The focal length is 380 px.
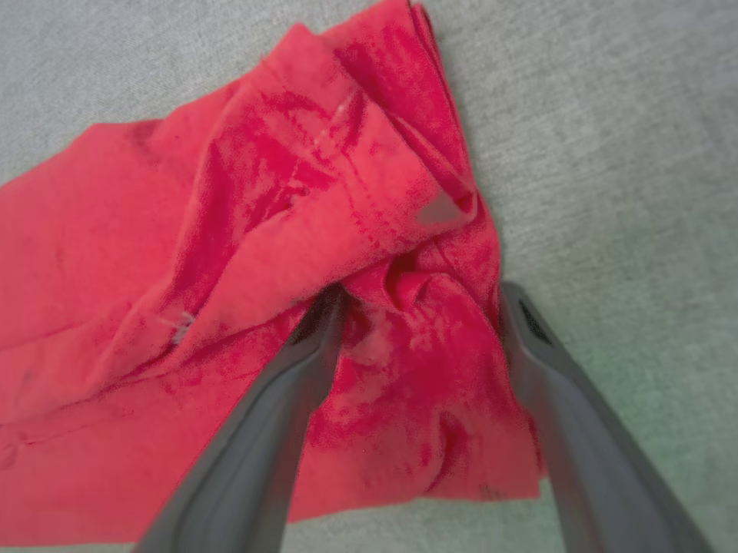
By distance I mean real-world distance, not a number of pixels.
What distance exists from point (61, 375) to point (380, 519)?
12.6 cm

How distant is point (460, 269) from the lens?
0.321ft

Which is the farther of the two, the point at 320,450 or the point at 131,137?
the point at 131,137

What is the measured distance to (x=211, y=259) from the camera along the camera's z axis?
116mm

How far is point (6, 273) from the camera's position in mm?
166

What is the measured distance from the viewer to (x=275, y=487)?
66 millimetres

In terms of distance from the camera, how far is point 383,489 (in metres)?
0.109

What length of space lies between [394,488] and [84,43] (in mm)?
209

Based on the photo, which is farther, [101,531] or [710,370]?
[101,531]

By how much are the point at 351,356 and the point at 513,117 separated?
3.09 inches

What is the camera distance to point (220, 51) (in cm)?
13.1

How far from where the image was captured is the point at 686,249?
0.078 m

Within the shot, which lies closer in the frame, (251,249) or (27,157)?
(251,249)

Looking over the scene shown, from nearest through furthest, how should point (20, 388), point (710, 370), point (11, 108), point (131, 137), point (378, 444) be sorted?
point (710, 370) → point (378, 444) → point (131, 137) → point (20, 388) → point (11, 108)

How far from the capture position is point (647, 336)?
0.082m

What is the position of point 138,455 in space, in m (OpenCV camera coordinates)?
(-0.085, 0.067, 0.148)

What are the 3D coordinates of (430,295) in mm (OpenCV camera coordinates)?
(17, 5, 100)

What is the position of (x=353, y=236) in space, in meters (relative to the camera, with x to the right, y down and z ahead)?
(-0.004, -0.010, 0.090)

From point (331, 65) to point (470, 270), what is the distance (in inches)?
2.41

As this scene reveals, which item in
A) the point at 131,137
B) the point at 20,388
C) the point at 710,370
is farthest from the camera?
the point at 20,388

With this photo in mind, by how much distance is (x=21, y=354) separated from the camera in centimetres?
16.2

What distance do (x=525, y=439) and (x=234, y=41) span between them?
0.152 m

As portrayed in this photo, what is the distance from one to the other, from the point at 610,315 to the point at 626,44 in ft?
0.219
